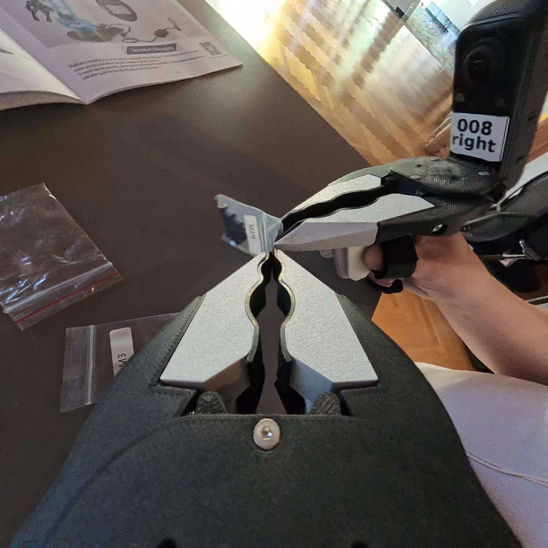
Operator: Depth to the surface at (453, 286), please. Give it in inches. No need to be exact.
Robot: 8 in
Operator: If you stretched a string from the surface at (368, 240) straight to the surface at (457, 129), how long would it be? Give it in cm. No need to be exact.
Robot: 11 cm
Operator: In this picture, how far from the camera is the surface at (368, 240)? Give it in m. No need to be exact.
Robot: 0.15 m
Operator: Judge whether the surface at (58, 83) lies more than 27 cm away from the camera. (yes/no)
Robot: no
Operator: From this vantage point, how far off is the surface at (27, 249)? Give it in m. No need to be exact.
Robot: 0.13 m
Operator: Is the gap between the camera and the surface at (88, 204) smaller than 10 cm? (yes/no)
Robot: no
